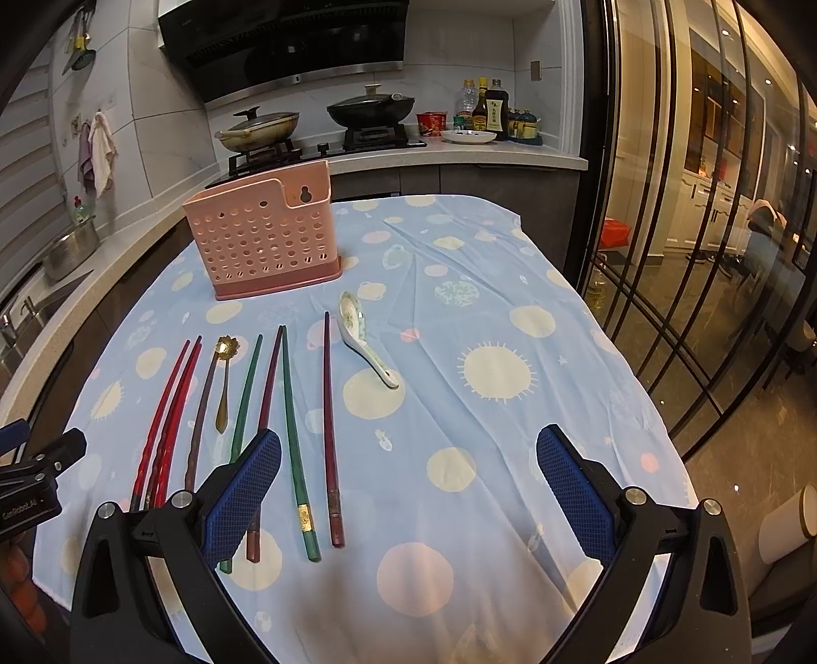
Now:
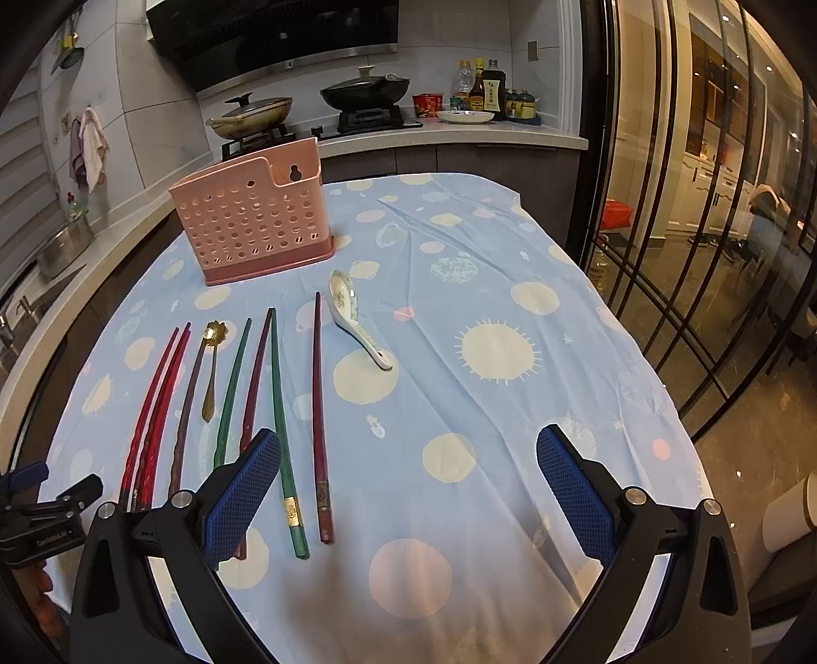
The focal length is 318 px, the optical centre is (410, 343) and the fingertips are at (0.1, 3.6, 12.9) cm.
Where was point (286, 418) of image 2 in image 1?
[299, 431]
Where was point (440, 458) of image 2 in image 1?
[444, 470]
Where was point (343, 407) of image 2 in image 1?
[352, 422]
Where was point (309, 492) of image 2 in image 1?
[321, 499]
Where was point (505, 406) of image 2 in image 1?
[503, 423]
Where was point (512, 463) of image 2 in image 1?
[509, 475]
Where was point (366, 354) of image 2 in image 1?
[374, 372]
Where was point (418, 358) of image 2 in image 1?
[423, 378]
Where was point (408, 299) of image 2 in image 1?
[414, 321]
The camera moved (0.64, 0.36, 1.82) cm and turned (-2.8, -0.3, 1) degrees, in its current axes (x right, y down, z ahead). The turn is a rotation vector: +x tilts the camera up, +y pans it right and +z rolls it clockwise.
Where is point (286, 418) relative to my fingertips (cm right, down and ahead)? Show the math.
In image 1: (299, 431)
Lens distortion: small
Corrected for the turn = (299, 431) rotated by (2.8, 0.3, -1) degrees = (304, 416)
Parallax in x = 304 − 286 = 18 px
Pixels from centre = 304 − 410 = -106 px
Depth = (focal length × move right − pixels from centre × move ahead) ÷ parallax = (318 × 0.64 − (-106) × 1.82) ÷ 18 = (203.52 − (-192.92)) ÷ 18 = 396.44 ÷ 18 = 22.0 cm
Right of the camera ≈ -9.3 cm
Down from the camera ≈ 5.6 cm
Offset = (right, down, depth) − fingertips = (-9.3, 5.6, 22.0) − (0.1, 3.6, 12.9) = (-9.4, 2.0, 9.1) cm
Would closing now pinch that exact spot? no
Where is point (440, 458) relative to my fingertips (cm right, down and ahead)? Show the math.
In image 1: (444, 470)
Lens distortion: small
Corrected for the turn = (444, 470) rotated by (2.8, 0.3, -1) degrees = (447, 452)
Parallax in x = 447 − 440 = 7 px, too small to triangulate
Depth by eye ≈ 19.1 cm
Right of the camera ≈ 1.9 cm
Down from the camera ≈ 7.2 cm
Offset = (right, down, depth) − fingertips = (1.9, 7.2, 19.1) − (0.1, 3.6, 12.9) = (1.8, 3.6, 6.2) cm
Would closing now pinch that exact spot? no
